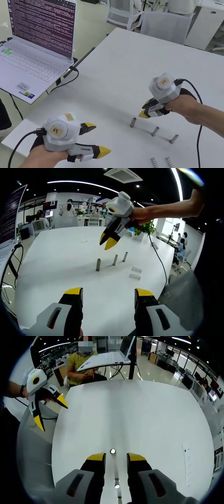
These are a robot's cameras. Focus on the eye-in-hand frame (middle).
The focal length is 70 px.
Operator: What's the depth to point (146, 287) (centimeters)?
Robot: 26.9 cm
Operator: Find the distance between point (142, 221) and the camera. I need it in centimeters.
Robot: 24.1 cm
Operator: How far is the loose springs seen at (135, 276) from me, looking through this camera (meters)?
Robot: 0.319 m
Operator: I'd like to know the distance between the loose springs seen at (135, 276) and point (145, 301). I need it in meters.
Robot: 0.267 m
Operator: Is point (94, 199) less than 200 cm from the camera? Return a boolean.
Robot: false
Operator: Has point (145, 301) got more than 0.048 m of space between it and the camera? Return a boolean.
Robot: true
